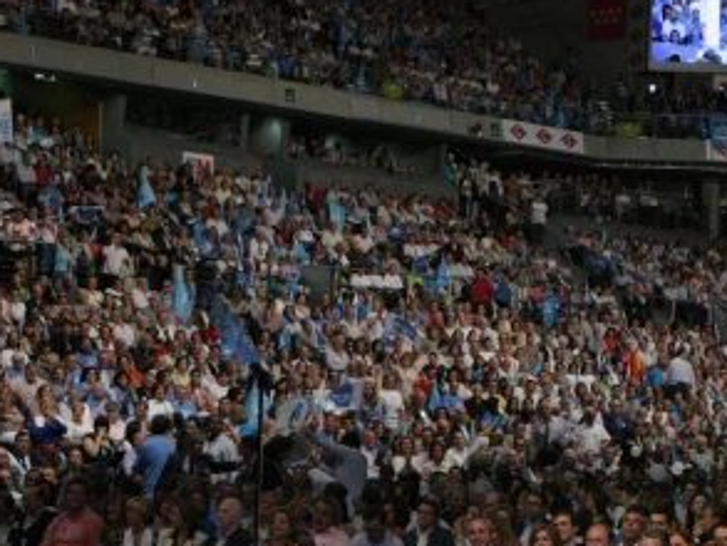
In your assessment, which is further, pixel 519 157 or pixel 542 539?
pixel 519 157

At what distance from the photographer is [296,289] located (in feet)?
75.8

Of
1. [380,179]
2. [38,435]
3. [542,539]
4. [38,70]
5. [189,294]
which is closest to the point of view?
[542,539]

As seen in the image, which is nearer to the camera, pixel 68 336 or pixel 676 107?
pixel 68 336

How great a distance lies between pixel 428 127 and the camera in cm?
3277

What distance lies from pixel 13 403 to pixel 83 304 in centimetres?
363

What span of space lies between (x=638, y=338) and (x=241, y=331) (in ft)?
30.7

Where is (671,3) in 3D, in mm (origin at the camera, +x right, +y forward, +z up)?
(6045, 36862, 5269)

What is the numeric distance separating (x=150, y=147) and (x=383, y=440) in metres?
10.9

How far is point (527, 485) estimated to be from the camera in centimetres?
1519

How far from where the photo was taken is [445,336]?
2380cm

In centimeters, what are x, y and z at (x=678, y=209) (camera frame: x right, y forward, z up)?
(649, 3835, 130)

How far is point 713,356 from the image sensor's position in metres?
29.1

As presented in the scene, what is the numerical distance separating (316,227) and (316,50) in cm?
518

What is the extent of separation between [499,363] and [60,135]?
6.98m

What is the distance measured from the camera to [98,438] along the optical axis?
16403 mm

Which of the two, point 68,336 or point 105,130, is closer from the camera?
point 68,336

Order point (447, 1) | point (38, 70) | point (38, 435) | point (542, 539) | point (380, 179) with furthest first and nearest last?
point (447, 1) > point (380, 179) > point (38, 70) > point (38, 435) > point (542, 539)

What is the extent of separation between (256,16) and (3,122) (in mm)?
10923

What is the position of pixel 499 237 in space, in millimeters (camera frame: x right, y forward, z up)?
(2368, 32277, 618)

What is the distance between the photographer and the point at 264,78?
2961 centimetres

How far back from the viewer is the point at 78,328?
19119 millimetres

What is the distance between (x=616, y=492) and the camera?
51.7 ft
